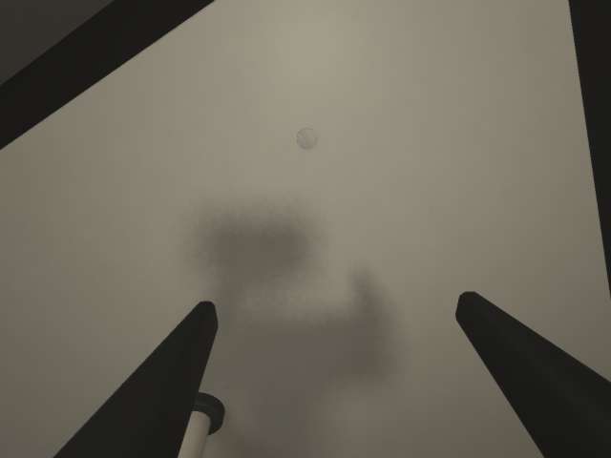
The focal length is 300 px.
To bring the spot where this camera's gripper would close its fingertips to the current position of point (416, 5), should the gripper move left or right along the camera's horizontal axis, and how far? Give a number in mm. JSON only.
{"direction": "right", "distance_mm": 96}

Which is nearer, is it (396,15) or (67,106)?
(396,15)

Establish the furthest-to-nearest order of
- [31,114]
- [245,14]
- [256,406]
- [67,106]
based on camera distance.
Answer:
1. [31,114]
2. [256,406]
3. [67,106]
4. [245,14]

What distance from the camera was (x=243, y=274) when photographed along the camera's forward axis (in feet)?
1.355

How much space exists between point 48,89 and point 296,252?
1083mm

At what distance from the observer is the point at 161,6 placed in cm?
87.3

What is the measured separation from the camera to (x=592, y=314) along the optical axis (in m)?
0.457

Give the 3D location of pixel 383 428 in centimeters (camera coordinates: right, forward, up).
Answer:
(14.4, 55.7, -37.0)

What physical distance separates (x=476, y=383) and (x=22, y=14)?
1.259 m

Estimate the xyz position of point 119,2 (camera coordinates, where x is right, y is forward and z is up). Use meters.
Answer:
(-0.534, 0.867, 0.652)

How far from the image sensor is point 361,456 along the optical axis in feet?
1.937

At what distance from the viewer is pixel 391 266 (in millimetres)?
414

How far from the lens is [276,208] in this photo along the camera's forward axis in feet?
1.230

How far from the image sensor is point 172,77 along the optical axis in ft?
1.027

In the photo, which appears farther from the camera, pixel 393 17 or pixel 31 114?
pixel 31 114

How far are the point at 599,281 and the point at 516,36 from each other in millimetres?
364

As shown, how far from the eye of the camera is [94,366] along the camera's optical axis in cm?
47.6

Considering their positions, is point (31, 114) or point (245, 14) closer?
point (245, 14)

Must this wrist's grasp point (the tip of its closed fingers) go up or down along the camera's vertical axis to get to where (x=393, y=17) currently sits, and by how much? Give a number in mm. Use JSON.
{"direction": "up", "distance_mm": 238}

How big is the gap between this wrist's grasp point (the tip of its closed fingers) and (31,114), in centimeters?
131.7

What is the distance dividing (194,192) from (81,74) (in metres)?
0.916

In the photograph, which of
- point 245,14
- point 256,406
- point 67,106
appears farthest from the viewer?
point 256,406

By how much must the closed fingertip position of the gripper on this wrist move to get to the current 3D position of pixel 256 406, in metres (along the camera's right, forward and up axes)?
(-0.097, 0.412, -0.279)

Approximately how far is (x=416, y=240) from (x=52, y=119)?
1.471ft

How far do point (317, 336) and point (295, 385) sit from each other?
11.3 centimetres

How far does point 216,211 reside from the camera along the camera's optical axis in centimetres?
37.5

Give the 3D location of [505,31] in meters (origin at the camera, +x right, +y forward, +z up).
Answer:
(0.201, 0.303, 0.199)
